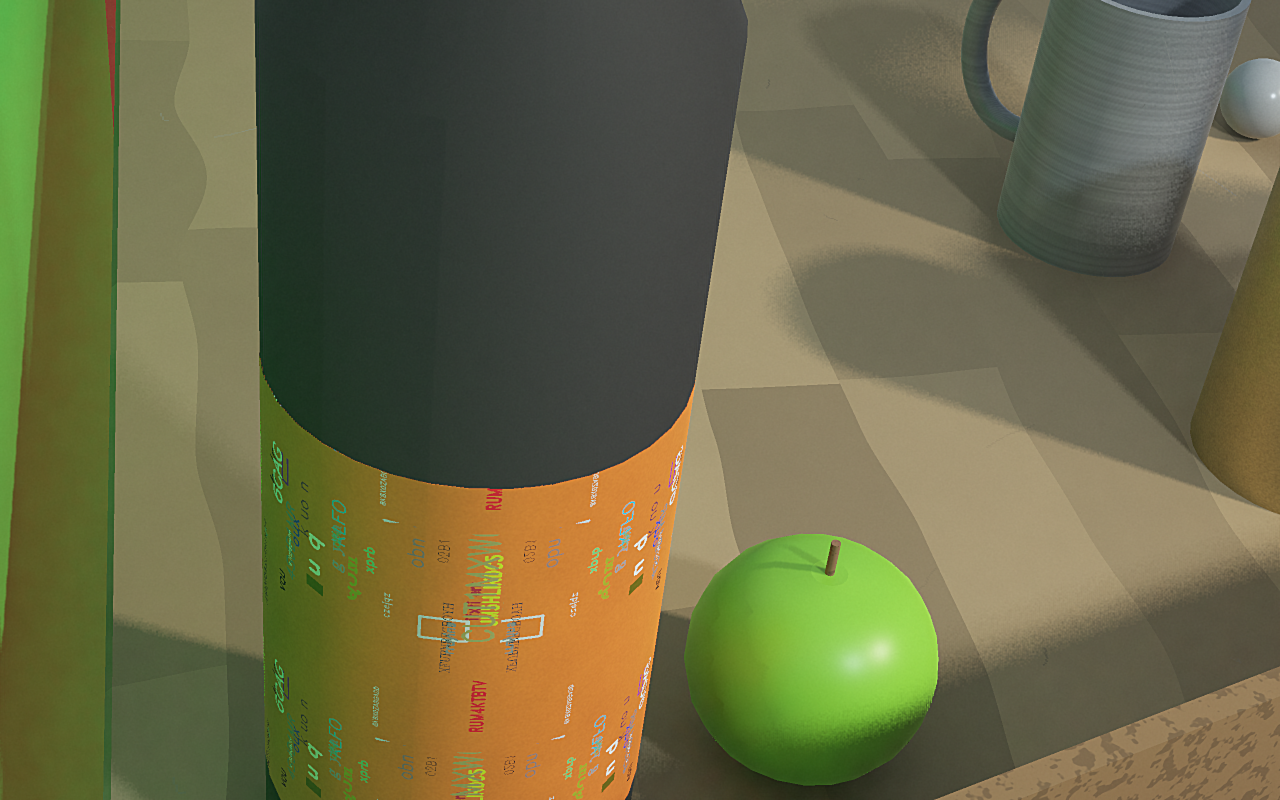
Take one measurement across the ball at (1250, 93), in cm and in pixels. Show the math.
Real size ~ 3.1 cm
Opposite edges: (1250, 60), (1250, 137)
Size in the image = 137 - 60 = 77 px
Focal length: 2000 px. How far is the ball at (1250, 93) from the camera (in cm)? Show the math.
Depth = focal length * real size / size in the image = 2000 * 3.1 / 77 = 80.5 cm
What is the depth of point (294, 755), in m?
0.439
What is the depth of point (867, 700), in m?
0.493
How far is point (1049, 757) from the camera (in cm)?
38.1
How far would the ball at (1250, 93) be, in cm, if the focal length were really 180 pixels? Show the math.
Depth = focal length * real size / size in the image = 180 * 3.1 / 77 = 7.2 cm
